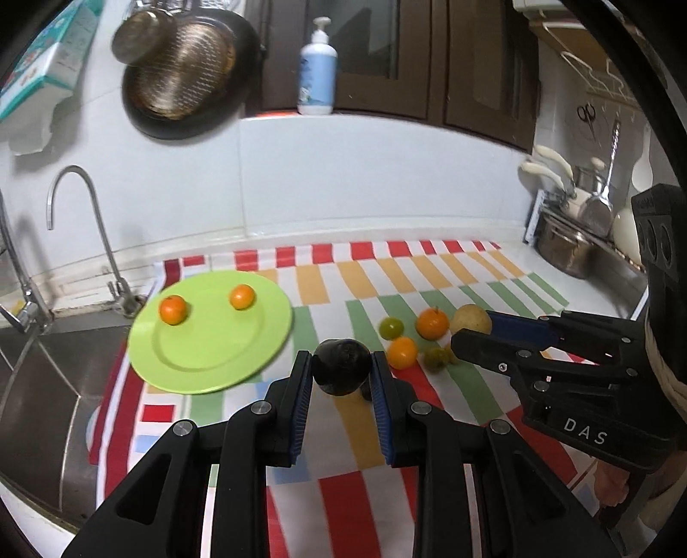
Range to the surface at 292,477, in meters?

0.174 meters

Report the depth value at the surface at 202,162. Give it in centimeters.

34.3 centimeters

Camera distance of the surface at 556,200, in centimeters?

53.5 centimeters

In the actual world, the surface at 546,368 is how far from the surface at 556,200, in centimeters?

75.1 centimeters

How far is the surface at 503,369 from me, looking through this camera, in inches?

4.5 inches

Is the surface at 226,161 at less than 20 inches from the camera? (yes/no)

yes

